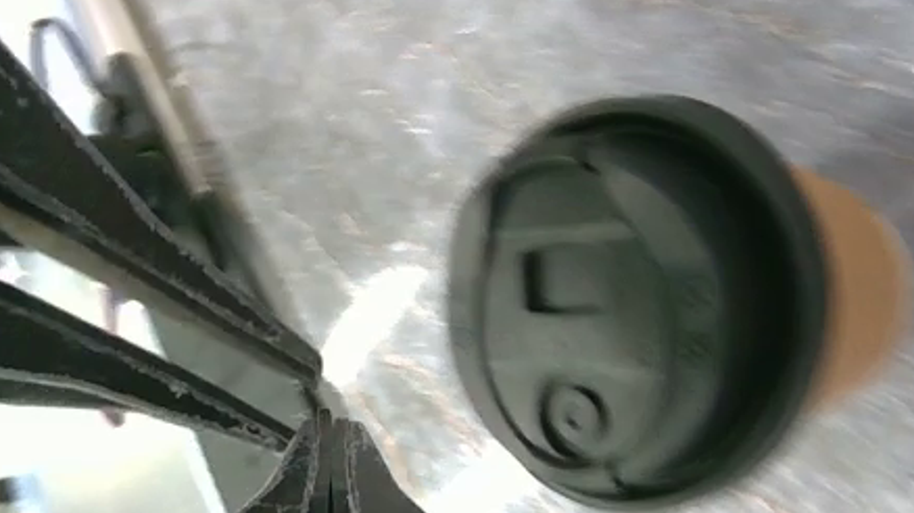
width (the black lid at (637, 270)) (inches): 3
